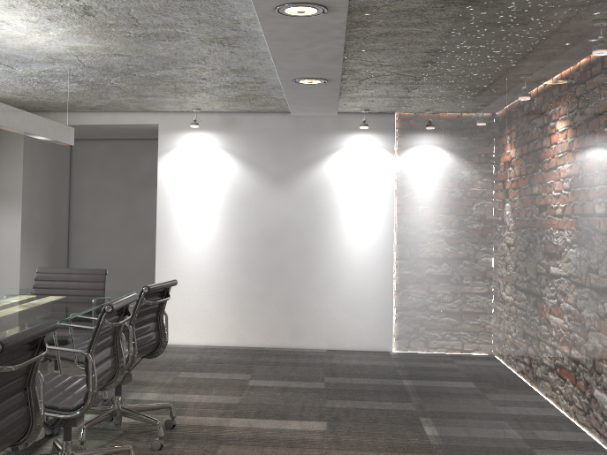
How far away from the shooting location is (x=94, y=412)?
13.8 ft

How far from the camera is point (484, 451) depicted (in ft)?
9.98

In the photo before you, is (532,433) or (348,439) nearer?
(532,433)

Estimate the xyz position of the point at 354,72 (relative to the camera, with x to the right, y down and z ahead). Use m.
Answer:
(0.34, -1.02, 5.13)

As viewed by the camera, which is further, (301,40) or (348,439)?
(348,439)

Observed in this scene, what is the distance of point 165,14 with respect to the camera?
365 centimetres

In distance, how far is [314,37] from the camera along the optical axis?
352cm

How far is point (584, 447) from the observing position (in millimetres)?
1889

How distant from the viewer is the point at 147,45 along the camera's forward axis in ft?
14.2

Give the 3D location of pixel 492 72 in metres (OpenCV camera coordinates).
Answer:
(0.70, -0.58, 2.91)

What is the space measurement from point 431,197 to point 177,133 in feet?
10.8

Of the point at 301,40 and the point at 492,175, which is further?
the point at 301,40

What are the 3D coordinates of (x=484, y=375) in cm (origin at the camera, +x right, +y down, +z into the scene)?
(68, 56, 304)

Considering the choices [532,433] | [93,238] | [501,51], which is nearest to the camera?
[532,433]

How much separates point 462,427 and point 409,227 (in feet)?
8.01

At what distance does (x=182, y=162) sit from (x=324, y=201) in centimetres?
136

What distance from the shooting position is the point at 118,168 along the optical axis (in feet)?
28.1

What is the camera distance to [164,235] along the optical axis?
7.20 meters

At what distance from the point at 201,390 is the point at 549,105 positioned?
12.3ft

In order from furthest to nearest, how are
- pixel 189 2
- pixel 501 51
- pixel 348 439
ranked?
pixel 348 439, pixel 189 2, pixel 501 51

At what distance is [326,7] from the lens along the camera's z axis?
3007mm

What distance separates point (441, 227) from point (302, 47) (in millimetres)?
1223

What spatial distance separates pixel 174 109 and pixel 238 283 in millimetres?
1689
